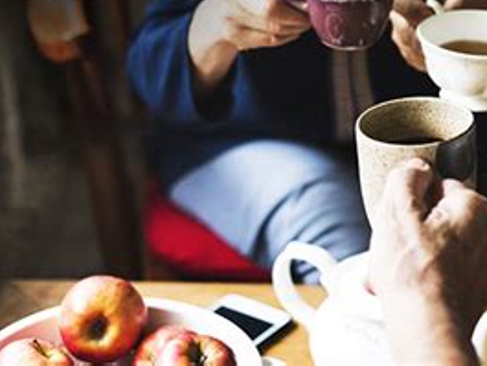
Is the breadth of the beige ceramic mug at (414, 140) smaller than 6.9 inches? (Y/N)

Y

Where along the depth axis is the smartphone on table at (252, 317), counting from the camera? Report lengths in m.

1.280 metres

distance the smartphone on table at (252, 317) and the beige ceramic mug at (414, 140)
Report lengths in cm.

20.4 centimetres

